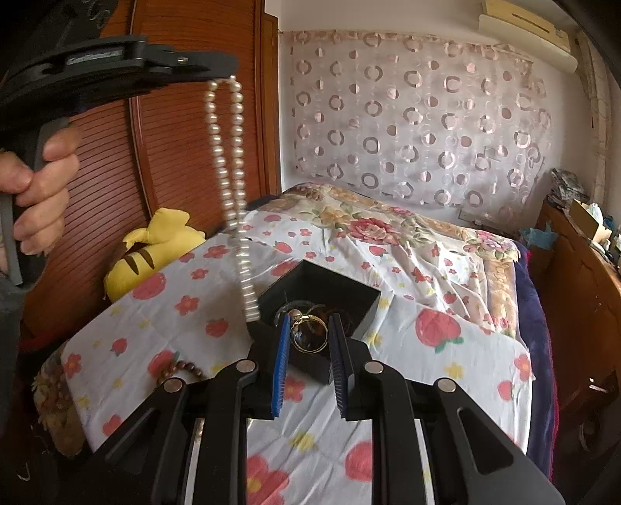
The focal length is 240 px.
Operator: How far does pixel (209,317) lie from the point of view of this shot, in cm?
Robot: Approximately 33.2cm.
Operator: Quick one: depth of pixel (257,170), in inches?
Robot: 49.5in or so.
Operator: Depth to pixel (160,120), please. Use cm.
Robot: Somewhere near 64.2cm.
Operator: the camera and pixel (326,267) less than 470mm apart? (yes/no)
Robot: no
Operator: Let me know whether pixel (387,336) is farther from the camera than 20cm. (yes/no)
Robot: yes
